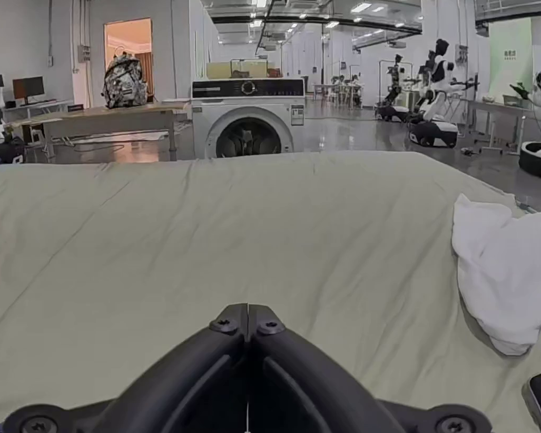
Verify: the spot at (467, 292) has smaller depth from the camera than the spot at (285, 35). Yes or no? Yes.
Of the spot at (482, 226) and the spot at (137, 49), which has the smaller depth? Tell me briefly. Going with the spot at (482, 226).
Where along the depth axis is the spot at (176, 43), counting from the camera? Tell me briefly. I'd estimate 5.34 m.
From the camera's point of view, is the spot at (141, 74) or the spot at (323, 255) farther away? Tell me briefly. The spot at (141, 74), I'd say.
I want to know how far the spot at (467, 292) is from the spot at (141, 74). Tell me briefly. Around 1.60 m, point to point.
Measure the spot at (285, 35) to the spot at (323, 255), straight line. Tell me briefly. Approximately 7.68 m.
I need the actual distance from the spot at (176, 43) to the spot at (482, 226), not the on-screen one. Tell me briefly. My estimate is 6.50 m.
